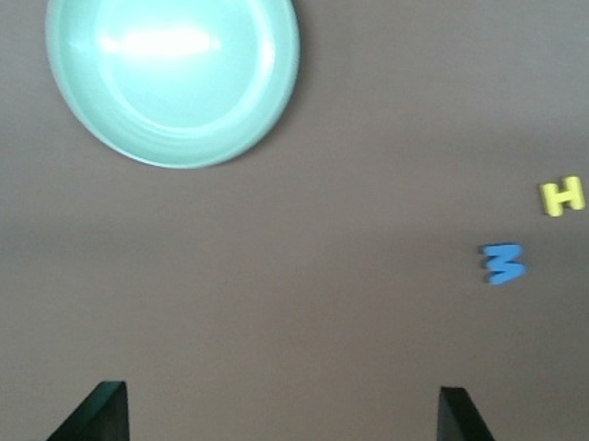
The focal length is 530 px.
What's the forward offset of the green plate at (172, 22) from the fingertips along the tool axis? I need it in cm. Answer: approximately 29.2 cm
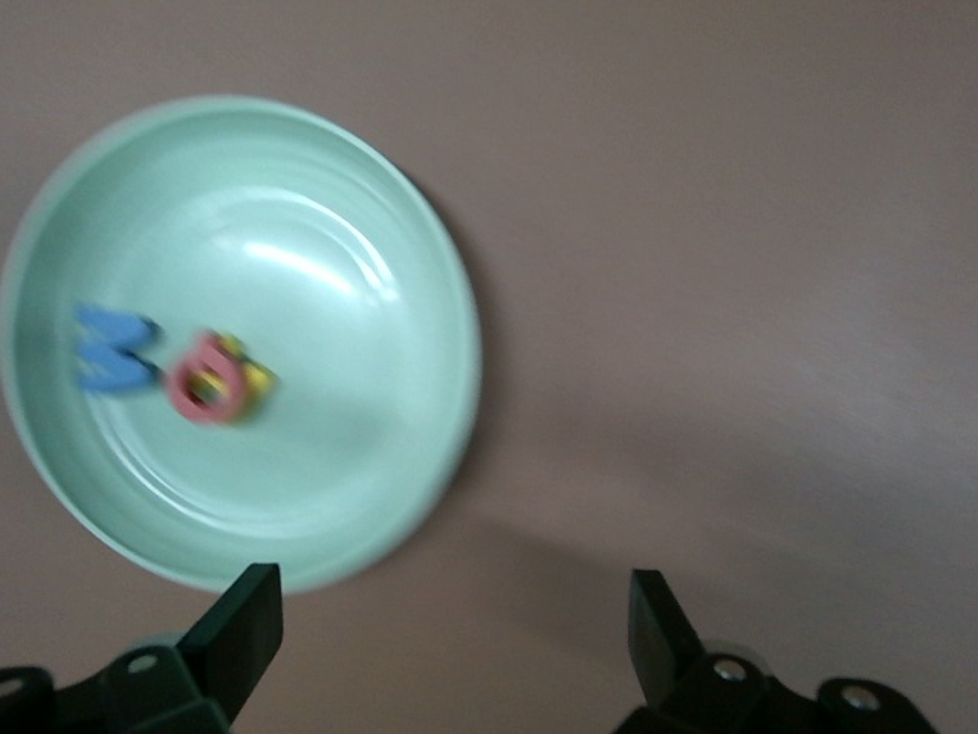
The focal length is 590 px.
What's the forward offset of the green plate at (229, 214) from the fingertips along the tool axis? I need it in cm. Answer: approximately 10.3 cm
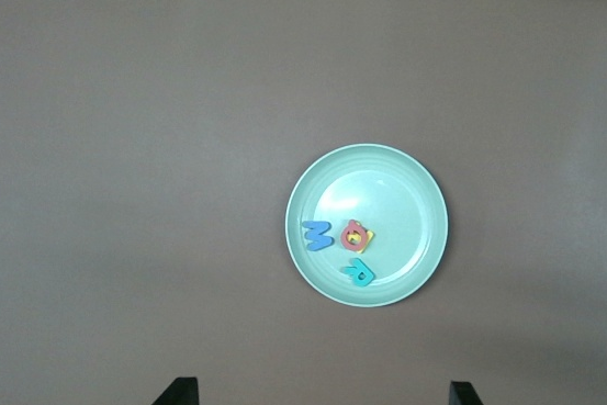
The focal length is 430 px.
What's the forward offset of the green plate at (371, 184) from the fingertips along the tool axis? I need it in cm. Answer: approximately 38.4 cm
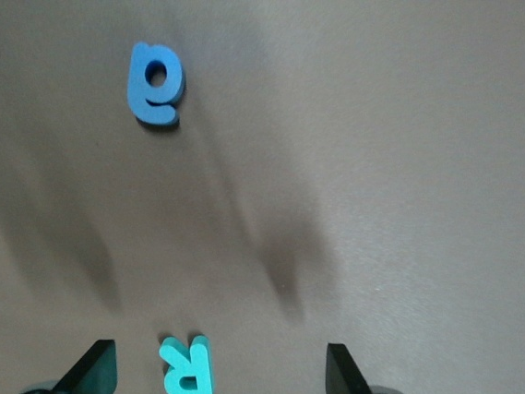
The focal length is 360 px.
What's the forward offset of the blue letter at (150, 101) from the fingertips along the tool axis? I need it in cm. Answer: approximately 0.5 cm
